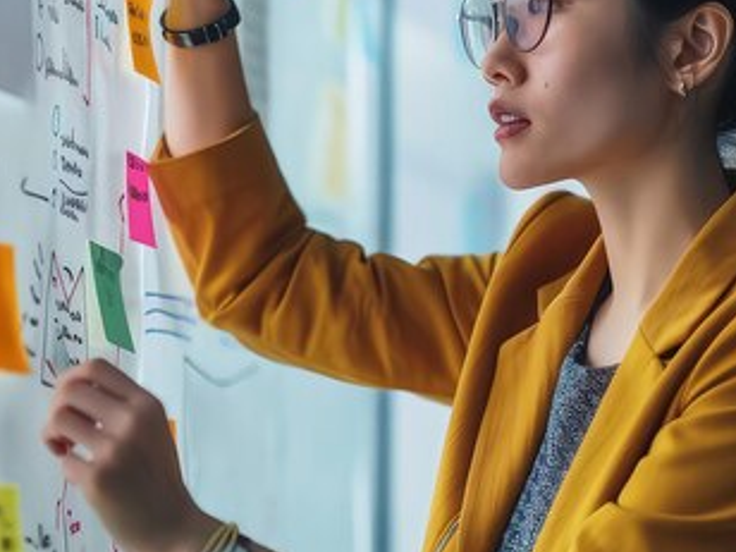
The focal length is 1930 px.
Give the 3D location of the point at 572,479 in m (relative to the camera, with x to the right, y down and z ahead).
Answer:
(0.16, 0.16, 1.55)

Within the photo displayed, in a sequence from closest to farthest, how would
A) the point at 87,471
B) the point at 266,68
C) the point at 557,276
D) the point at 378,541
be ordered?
the point at 87,471 → the point at 557,276 → the point at 266,68 → the point at 378,541

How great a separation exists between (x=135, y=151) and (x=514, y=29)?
40 centimetres

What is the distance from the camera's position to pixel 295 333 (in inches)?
71.5

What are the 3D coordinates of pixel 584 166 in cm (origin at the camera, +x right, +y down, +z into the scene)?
(18, -9, 162)

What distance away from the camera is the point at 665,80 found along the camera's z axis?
64.2 inches

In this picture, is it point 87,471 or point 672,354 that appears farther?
point 672,354

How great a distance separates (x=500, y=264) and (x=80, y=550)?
1.55 ft

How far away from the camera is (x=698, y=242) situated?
1592mm

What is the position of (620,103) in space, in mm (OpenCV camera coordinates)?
(210, -144, 1604)

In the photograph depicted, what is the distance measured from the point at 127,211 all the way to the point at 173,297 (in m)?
0.16

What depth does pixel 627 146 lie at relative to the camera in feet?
5.33

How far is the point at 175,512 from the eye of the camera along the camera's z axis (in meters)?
1.30

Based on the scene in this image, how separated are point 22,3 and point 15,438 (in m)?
0.35

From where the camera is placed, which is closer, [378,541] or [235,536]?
[235,536]

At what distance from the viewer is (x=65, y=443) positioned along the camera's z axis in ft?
4.25

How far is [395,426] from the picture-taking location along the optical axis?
2.88 meters

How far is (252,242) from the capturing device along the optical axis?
1.78 m

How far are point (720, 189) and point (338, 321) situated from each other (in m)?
0.38

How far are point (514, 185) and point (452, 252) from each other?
1.44m

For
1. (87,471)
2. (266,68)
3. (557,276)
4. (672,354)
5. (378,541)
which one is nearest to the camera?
(87,471)

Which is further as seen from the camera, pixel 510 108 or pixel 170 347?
pixel 170 347

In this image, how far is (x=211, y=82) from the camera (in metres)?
1.74
